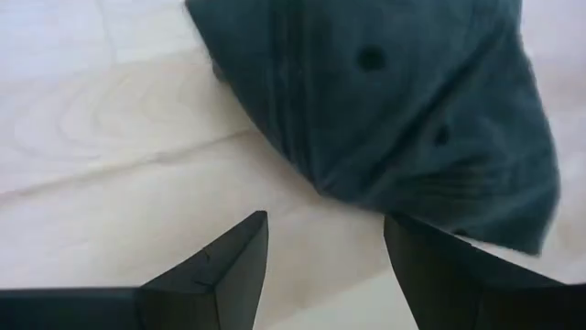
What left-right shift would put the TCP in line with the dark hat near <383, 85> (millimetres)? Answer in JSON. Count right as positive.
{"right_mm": 24}
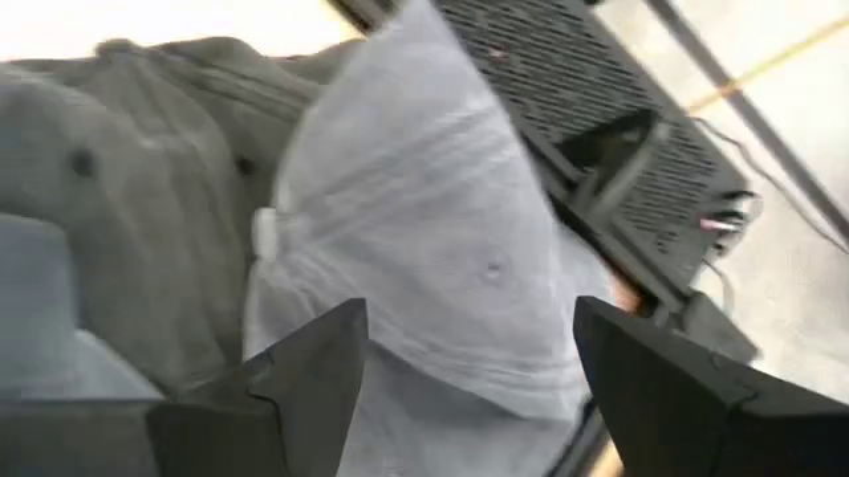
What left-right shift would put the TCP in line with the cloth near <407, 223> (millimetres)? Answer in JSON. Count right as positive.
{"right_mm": -17}
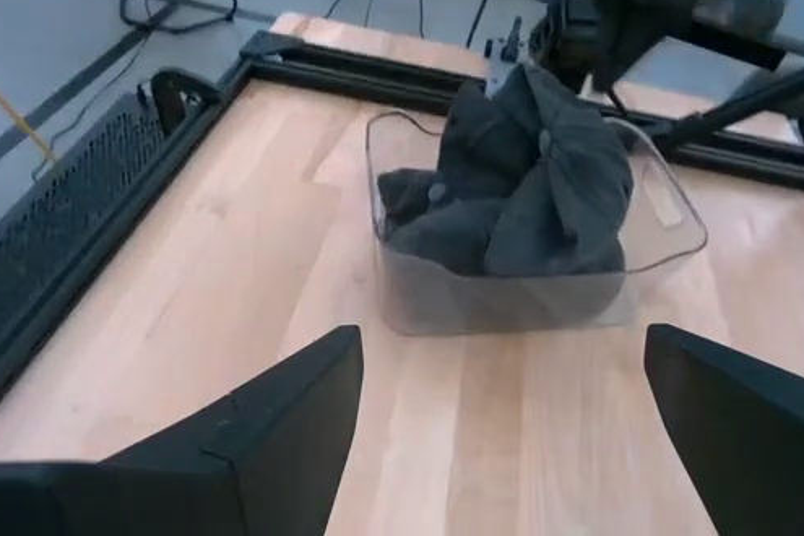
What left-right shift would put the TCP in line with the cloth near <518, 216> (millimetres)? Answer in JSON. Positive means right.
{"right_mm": 38}
